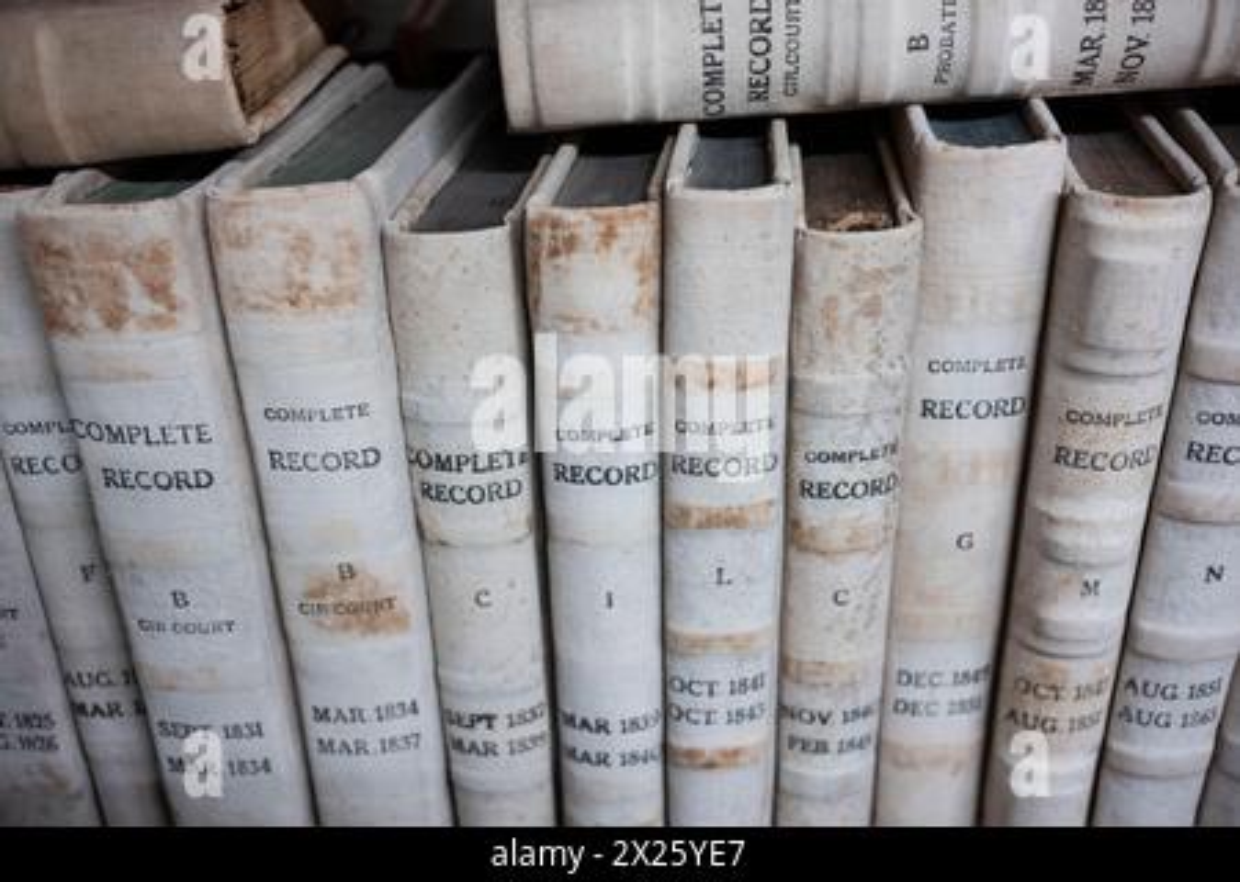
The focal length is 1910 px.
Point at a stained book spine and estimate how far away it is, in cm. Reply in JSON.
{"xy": [960, 450], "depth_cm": 88.5}
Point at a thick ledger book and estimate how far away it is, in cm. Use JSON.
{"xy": [340, 428], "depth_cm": 84.6}
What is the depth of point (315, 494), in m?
0.86
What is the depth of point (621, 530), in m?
0.88
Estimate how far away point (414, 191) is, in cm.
86.1
